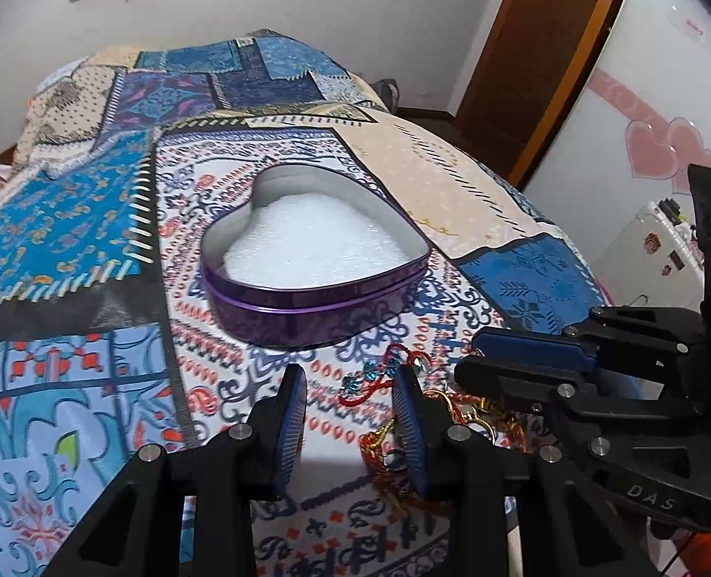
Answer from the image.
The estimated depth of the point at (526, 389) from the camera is 99 mm.
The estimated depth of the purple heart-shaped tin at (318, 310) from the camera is 117 mm.
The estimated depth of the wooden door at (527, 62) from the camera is 1268 mm.
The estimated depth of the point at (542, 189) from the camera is 1042 mm.
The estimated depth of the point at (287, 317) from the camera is 115 mm.
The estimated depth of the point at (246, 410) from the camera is 110 mm.
